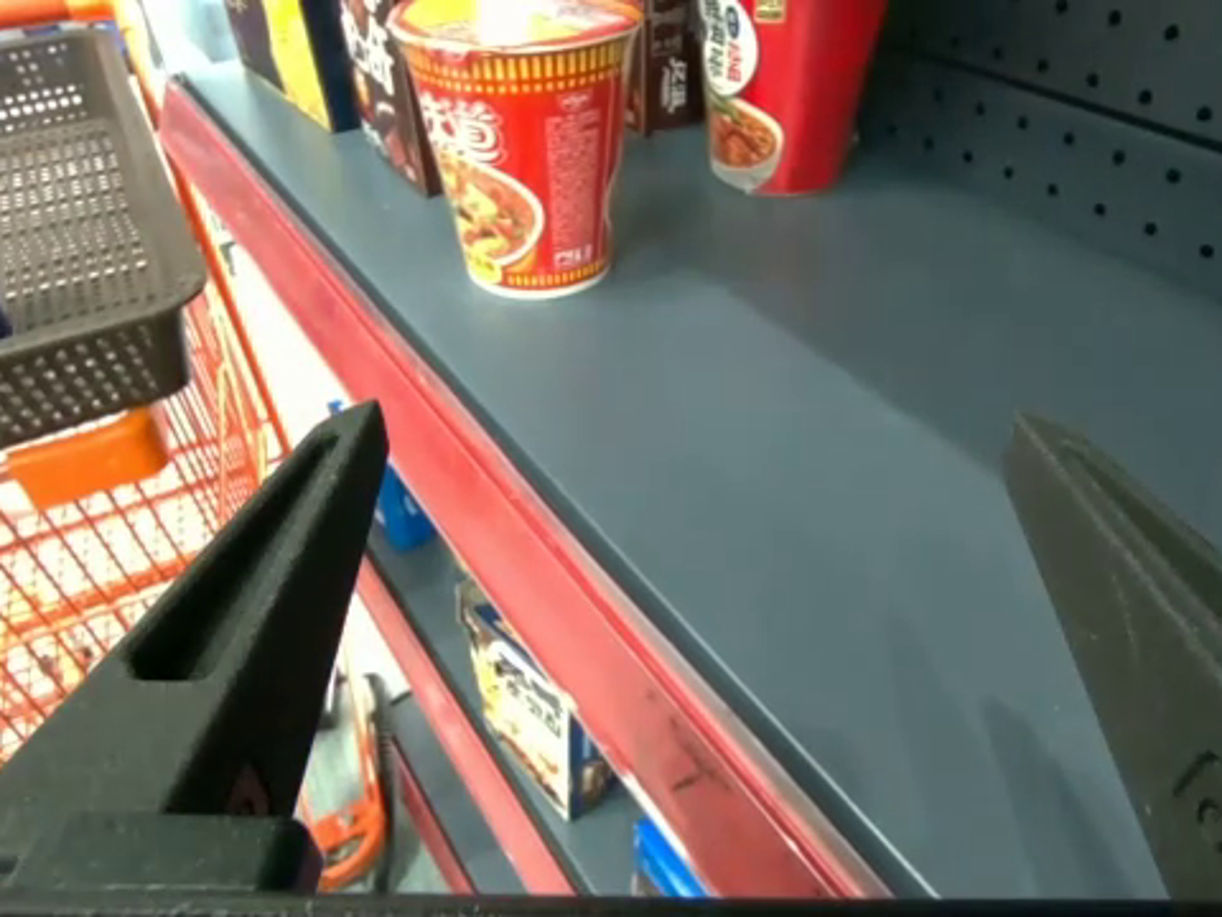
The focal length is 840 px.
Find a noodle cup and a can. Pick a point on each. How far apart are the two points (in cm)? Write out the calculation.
Noodle cup: pixel (518, 62), depth ≈ 30.1 cm
Can: pixel (787, 49), depth ≈ 39.4 cm
Gap across the image ≈ 12.4 cm
Depth gap = 39.4 - 30.1 = 9.3 cm
Total distance = √(gap across the image² + depth gap²) = √(12.4² + 9.3²) = 15.5 cm
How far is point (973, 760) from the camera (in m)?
0.23
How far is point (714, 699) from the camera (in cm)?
22.6
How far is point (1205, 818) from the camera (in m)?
0.08
